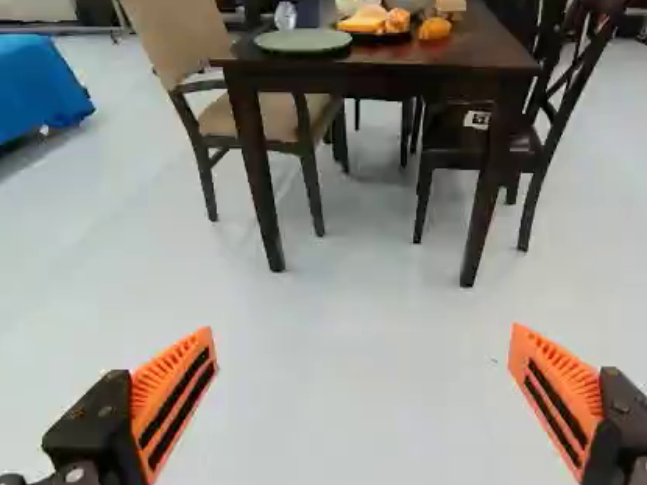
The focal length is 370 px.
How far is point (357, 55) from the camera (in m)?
0.887
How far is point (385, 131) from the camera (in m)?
2.210
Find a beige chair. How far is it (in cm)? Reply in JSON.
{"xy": [180, 28], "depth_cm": 117.3}
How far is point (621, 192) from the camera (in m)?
1.691
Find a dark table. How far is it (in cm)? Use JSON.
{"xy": [426, 58], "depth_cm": 86.3}
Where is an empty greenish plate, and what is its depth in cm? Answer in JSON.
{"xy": [304, 39], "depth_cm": 93.7}
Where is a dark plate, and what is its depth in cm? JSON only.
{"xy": [387, 38], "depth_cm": 101.3}
